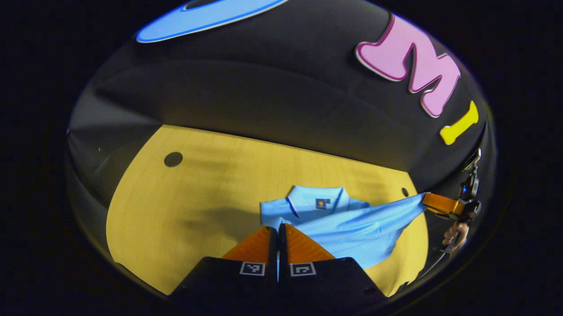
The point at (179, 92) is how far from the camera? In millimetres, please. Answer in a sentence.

From the viewpoint of this photo, the point at (179, 92) is 223 mm away.

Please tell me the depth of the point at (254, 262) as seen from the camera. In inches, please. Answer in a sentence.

The depth of the point at (254, 262) is 2.6 in.

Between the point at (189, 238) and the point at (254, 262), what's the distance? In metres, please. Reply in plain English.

Straight-line distance, the point at (189, 238) to the point at (254, 262): 0.227 m.

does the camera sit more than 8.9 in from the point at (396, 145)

yes

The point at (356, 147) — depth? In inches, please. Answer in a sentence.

From the viewpoint of this photo, the point at (356, 147) is 14.5 in away.

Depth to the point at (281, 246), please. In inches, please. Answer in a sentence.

The point at (281, 246) lies at roughly 3.6 in from the camera.

